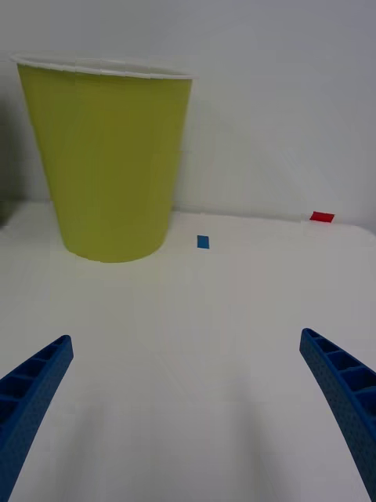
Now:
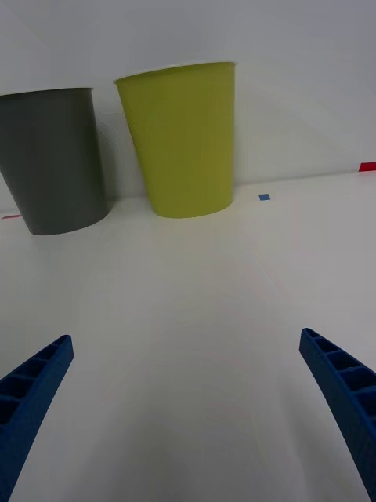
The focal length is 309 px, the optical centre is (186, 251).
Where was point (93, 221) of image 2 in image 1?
out of view
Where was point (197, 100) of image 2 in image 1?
[131, 124]
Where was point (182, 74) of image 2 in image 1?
[114, 86]
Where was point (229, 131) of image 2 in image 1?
[173, 163]
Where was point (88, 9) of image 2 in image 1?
out of view
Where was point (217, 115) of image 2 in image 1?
[158, 146]
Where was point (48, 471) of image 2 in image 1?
out of view
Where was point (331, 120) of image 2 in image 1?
[294, 161]
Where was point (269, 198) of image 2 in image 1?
[208, 244]
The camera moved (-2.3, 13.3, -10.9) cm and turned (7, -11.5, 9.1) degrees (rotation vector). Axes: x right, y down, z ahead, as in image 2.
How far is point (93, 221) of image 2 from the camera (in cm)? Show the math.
Match in image 1: out of view, so can't triangulate
Estimated depth ≈ 57.6 cm
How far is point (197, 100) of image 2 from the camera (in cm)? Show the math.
Match in image 1: (131, 124)
Lens distortion: small
With the camera's turn undone = (131, 124) rotated by (-7, 11.5, -9.1) degrees = (179, 173)
Disparity in y = 173 - 100 = 73 px
Pixels from centre = 173 - 251 = -78 px
Depth = (focal length × move down - pixels from centre × move ahead) / disparity = (309 × 13.3 - (-78) × (-10.9)) / 73 = (4109.7 - 850.2) / 73 = 3259.5 / 73 = 44.7 cm
